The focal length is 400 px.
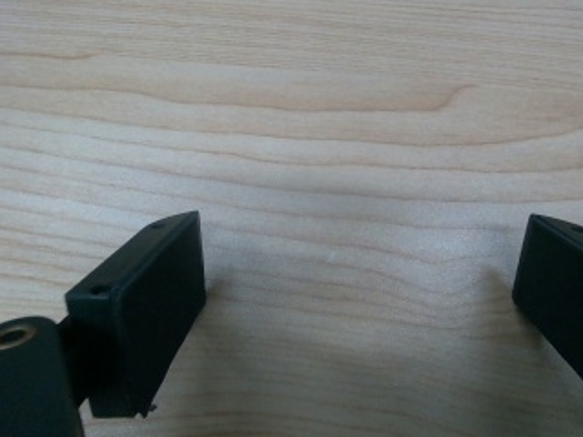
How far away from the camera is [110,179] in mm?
146

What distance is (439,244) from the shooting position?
0.425ft

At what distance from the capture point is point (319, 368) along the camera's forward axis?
0.123m

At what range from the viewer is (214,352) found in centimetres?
12.7

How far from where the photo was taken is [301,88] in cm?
15.2

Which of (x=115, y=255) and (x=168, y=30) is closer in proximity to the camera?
(x=115, y=255)

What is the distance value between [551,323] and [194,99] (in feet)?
0.448

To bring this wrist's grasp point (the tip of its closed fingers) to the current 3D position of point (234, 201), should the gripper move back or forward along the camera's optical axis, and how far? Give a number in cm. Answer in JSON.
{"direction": "forward", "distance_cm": 2.8}

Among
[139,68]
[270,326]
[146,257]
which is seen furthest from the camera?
[139,68]

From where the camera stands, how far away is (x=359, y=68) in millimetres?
153

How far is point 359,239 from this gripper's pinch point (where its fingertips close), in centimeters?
2.2

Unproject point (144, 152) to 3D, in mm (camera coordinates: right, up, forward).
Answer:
(-53, 24, 148)

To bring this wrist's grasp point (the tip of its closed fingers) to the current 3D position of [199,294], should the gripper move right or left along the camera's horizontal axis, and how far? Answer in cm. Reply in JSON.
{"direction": "left", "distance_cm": 4.0}

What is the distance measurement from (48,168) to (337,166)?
10.5cm

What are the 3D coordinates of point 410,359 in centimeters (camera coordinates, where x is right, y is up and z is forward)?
(3.7, -4.4, 12.1)

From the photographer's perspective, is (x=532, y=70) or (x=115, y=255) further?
(x=532, y=70)

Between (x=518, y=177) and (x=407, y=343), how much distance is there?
2.77 inches

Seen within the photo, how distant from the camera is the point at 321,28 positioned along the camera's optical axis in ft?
0.529

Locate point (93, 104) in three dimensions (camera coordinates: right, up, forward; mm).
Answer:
(-75, 43, 156)

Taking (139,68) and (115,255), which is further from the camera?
(139,68)

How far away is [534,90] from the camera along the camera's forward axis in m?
0.144

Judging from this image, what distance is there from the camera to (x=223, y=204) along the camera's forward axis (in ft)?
0.459

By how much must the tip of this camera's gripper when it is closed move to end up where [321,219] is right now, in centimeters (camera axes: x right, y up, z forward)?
(-0.7, 0.6, 2.4)

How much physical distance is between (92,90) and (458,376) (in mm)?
167

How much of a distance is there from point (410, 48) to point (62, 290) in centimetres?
15.5

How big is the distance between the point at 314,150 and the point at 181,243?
71 mm

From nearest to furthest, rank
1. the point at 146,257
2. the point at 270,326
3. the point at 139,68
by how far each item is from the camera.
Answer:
the point at 146,257, the point at 270,326, the point at 139,68
